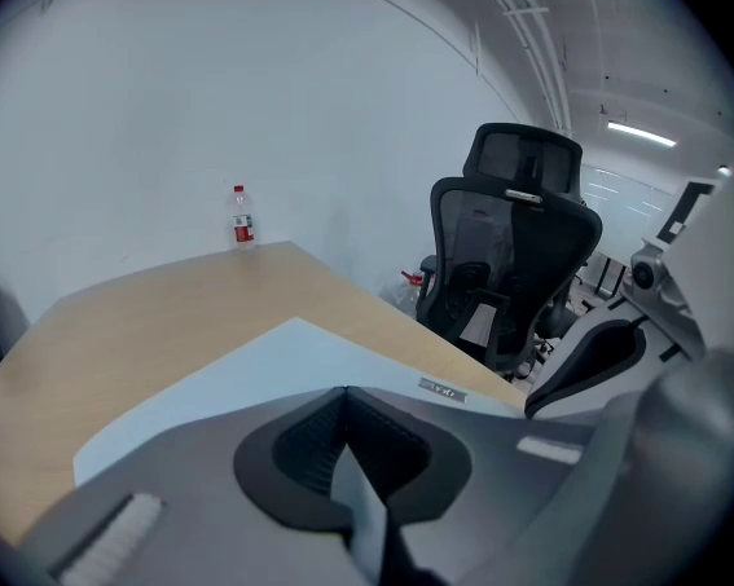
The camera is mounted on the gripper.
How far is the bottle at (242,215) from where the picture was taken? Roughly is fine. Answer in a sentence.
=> The camera is separated from the bottle at (242,215) by 56 centimetres.
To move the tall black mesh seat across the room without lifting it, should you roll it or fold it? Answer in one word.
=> Roll
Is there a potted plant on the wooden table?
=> No, there isn't one.
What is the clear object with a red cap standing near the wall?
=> It is a plastic bottle.
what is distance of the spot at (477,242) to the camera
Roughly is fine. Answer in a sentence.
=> From the lens, the spot at (477,242) is about 60 centimetres away.
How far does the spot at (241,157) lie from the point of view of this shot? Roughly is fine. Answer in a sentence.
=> Measured from the camera, the spot at (241,157) is 51 centimetres away.
